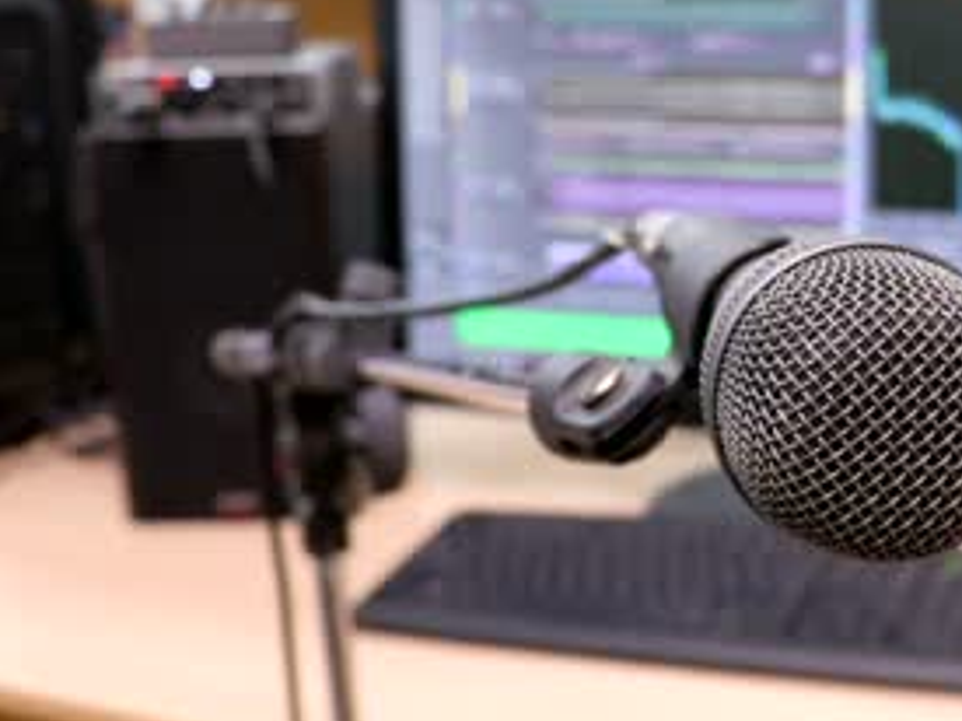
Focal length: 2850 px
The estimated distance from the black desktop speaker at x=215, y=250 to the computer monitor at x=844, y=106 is 40 cm.
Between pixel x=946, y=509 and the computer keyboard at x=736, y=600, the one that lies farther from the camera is the computer keyboard at x=736, y=600.
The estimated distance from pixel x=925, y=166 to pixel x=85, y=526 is 58 cm.
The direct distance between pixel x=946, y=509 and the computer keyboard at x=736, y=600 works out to 58 cm.
